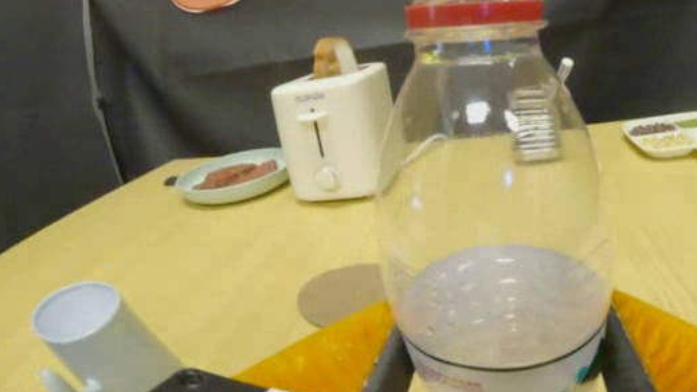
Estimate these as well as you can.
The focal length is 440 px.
Query: How far does the camera sit from the coaster at <343, 291>? Answer in a sentence.
Result: Seen from the camera, the coaster at <343, 291> lies at a depth of 35.9 centimeters.
Query: The surface at <476, 106> and the coaster at <343, 291>: distance? Answer in a sentence.
Result: Between the surface at <476, 106> and the coaster at <343, 291>, the distance is 29.4 centimeters.
Query: From where the camera stands, is the surface at <476, 106> or the surface at <647, 86> closer? Answer in a sentence.
Result: Looking at the surface at <476, 106> and the surface at <647, 86>, the camera sits closer to the surface at <476, 106>.
Query: Distance from the bottle at <497, 228> to the surface at <446, 98>? Answer in a sentence.
Result: The direct distance between the surface at <446, 98> and the bottle at <497, 228> works out to 3.5 centimeters.
